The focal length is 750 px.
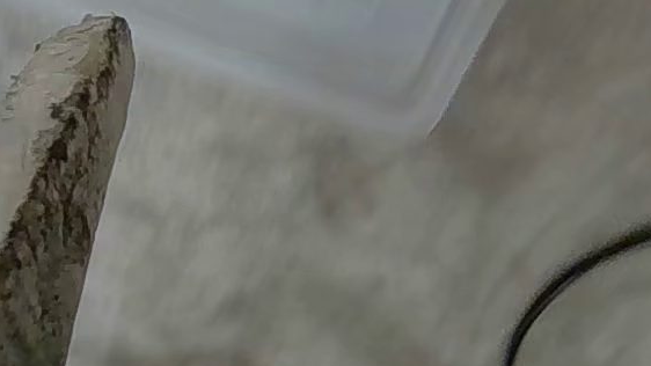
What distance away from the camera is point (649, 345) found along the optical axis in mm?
413

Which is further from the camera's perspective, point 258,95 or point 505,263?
point 505,263

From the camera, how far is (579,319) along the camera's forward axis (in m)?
0.40

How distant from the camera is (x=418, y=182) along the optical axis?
1.153 feet

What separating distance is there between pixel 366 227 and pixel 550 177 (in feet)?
0.30

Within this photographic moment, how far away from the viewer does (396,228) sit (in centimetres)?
37.1

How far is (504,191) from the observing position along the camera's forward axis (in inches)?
13.77

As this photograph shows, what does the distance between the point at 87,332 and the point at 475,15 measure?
288 millimetres

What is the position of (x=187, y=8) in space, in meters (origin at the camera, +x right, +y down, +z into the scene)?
(-0.057, -0.072, 0.306)

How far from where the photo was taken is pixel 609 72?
30.6cm

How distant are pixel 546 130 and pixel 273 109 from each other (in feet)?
0.40

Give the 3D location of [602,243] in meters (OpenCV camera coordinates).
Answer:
(0.137, 0.029, 0.367)

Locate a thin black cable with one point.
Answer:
(569, 279)

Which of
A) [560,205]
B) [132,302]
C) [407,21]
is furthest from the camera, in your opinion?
[132,302]

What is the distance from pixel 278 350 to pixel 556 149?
198 mm

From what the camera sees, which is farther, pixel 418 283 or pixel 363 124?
pixel 418 283

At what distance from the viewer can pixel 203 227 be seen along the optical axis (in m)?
0.38

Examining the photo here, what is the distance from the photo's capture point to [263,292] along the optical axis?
1.339 feet
